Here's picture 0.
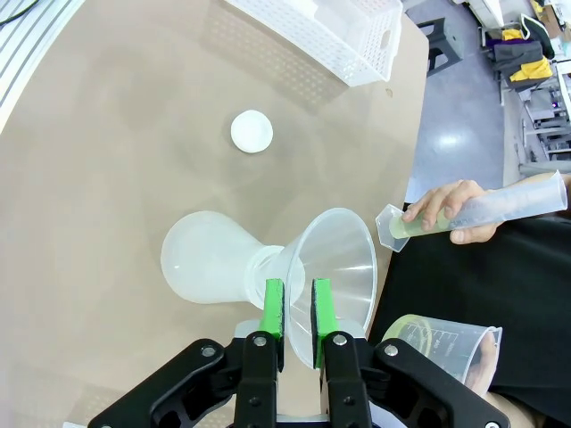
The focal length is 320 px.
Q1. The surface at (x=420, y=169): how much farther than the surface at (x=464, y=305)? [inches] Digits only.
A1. 66.6

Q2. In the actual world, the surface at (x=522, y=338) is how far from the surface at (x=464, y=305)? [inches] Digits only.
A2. 4.2

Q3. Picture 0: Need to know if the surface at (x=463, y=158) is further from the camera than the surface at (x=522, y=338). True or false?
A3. True

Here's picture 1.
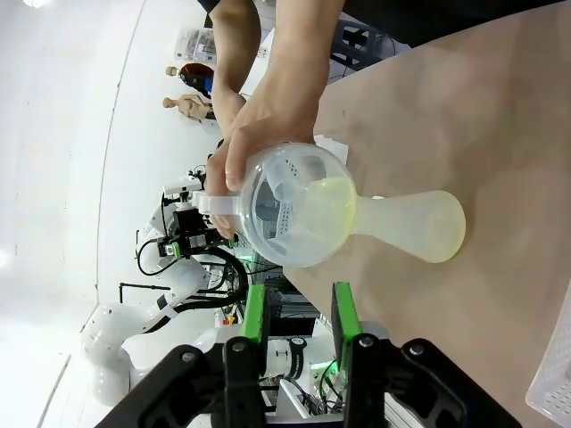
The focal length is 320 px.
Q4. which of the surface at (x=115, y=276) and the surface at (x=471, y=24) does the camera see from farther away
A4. surface at (x=115, y=276)

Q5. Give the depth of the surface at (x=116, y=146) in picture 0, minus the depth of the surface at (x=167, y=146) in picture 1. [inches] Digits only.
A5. -167.4

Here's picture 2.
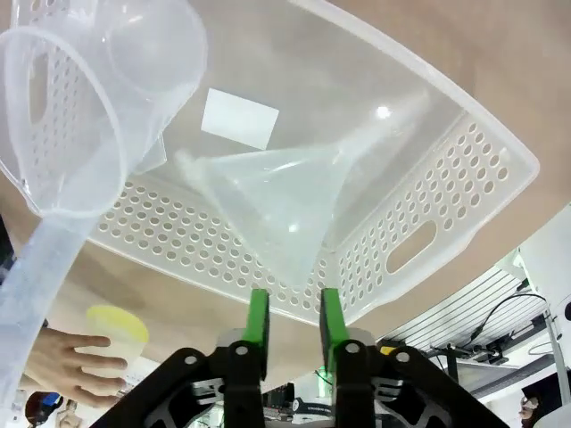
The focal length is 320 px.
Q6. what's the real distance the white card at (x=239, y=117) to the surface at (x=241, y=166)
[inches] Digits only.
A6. 1.7

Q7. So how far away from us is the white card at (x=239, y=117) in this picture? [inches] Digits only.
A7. 8.7

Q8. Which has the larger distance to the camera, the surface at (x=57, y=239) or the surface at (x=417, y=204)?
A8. surface at (x=417, y=204)

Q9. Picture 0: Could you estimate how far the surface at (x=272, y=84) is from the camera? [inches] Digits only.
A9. 16.3

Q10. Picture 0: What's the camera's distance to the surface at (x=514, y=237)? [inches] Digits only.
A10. 15.5

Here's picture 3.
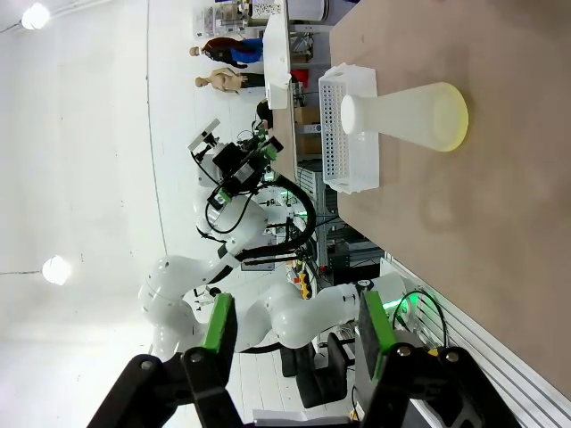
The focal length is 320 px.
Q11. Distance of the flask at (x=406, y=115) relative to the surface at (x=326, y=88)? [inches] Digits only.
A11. 19.6

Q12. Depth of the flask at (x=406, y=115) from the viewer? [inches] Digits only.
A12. 14.4

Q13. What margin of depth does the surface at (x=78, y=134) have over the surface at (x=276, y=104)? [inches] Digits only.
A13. 92.6

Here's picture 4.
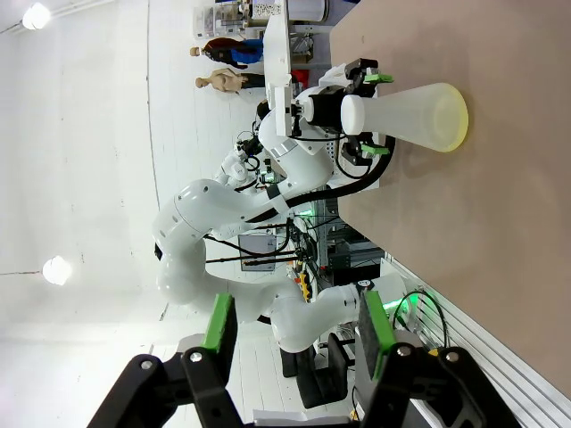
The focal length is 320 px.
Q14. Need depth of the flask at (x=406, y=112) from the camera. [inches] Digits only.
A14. 14.7

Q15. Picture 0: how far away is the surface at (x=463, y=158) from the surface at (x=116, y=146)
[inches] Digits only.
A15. 111.1

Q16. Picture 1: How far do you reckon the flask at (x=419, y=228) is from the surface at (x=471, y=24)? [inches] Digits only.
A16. 13.8

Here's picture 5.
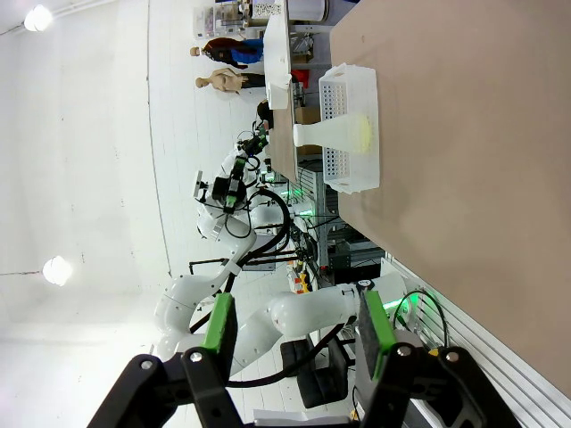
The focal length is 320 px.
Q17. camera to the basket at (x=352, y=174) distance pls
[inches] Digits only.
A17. 26.6

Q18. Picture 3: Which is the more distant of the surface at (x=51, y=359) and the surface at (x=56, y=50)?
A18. surface at (x=56, y=50)

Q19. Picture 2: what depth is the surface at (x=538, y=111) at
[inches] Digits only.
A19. 7.0

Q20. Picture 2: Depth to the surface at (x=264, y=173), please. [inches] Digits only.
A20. 10.0

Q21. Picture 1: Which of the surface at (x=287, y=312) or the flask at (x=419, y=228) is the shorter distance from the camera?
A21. flask at (x=419, y=228)

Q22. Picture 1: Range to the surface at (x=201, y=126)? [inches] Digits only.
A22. 185.9

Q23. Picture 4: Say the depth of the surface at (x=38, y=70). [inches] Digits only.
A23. 140.7

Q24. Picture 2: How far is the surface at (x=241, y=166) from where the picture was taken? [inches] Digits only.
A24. 9.9

